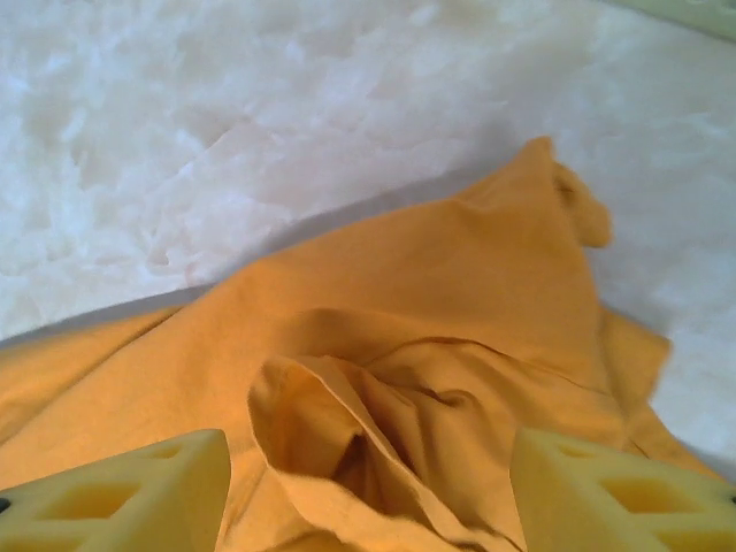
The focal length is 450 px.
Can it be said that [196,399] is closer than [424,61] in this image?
Yes

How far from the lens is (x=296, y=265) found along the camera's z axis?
0.671 feet

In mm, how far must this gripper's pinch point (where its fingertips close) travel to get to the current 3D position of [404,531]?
94

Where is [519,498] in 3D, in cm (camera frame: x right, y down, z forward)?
(3.1, 4.4, 9.1)

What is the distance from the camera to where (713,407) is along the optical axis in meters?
0.192

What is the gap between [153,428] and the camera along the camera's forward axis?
0.213 metres

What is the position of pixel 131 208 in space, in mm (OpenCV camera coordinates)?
(-145, -44, 276)

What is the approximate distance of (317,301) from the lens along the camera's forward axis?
20.0 cm

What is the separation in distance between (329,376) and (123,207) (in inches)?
7.31

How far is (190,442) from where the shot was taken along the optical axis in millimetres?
83

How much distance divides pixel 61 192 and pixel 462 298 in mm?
268

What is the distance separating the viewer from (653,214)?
21.3cm

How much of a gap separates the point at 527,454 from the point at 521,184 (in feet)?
0.395

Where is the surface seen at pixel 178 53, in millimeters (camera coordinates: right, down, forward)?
(-124, -149, 293)

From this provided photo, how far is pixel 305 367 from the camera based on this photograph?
17.8 cm

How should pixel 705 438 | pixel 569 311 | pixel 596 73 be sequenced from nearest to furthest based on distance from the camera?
pixel 569 311
pixel 705 438
pixel 596 73

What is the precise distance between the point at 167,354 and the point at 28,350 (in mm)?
104

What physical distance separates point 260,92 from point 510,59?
145 millimetres

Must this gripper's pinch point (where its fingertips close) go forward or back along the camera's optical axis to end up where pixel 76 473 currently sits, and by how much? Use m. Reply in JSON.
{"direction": "back", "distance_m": 0.022}

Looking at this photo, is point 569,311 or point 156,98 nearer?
point 569,311

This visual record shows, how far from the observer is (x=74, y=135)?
0.298m

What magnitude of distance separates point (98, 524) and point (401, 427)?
5.10 inches

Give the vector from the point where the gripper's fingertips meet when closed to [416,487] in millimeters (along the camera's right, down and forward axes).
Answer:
(17, 39, 70)

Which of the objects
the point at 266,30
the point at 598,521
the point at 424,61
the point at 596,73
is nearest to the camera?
the point at 598,521

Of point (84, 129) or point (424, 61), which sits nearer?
point (424, 61)

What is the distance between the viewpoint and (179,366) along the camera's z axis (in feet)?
0.699

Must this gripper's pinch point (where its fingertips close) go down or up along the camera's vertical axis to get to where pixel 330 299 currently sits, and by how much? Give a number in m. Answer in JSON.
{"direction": "up", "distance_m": 0.027}
